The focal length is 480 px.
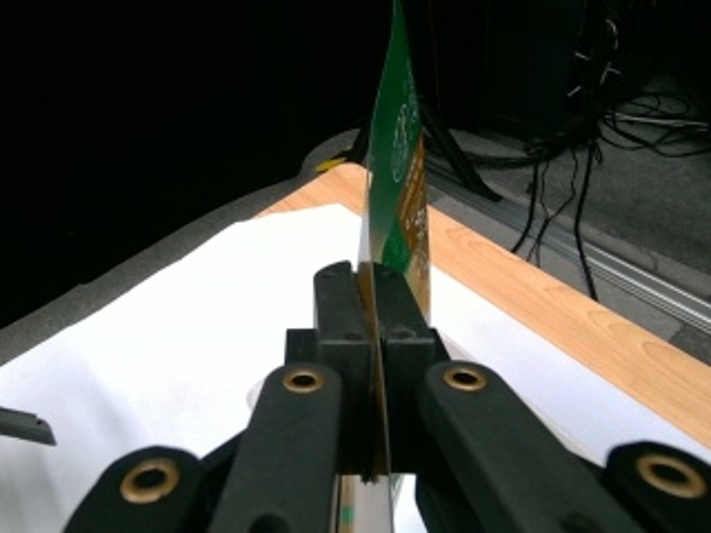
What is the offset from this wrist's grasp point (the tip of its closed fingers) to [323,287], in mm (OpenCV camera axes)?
(-6, -2, -15)

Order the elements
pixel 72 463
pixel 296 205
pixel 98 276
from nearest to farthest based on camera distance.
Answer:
pixel 72 463
pixel 296 205
pixel 98 276

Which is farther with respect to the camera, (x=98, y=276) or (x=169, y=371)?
(x=98, y=276)

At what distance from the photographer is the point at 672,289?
1.232 meters

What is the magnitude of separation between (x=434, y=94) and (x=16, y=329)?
137.6 cm

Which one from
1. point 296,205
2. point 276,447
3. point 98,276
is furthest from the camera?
point 98,276

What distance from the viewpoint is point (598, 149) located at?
166.2 centimetres

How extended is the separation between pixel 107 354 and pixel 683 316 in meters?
1.233

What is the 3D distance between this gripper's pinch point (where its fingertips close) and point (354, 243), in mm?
414

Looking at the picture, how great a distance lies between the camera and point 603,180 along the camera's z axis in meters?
1.554

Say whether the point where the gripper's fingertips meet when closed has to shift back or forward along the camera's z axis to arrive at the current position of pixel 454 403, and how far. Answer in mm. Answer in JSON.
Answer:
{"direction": "back", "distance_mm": 47}

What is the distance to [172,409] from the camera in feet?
1.338

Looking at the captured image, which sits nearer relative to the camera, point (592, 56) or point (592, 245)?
point (592, 245)

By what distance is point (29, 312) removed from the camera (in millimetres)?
1168

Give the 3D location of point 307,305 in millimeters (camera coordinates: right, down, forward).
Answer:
(-48, 38, 472)

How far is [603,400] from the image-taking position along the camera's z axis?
376 millimetres

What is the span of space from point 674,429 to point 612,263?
106.9 cm

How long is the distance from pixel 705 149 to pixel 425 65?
915 millimetres

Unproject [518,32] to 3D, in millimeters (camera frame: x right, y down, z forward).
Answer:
(493, -714, 1510)

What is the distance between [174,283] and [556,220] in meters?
1.236

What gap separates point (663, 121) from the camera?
1.713 metres

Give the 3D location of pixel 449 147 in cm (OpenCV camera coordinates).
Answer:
(28.6, -36.6, 151.5)

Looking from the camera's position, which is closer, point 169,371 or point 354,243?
point 169,371

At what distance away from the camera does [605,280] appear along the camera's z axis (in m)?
1.291

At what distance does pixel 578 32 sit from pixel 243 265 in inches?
52.68

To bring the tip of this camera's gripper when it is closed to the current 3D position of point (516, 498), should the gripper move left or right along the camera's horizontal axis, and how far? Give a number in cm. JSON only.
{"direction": "right", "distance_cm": 1.7}

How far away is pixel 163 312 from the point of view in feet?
1.593
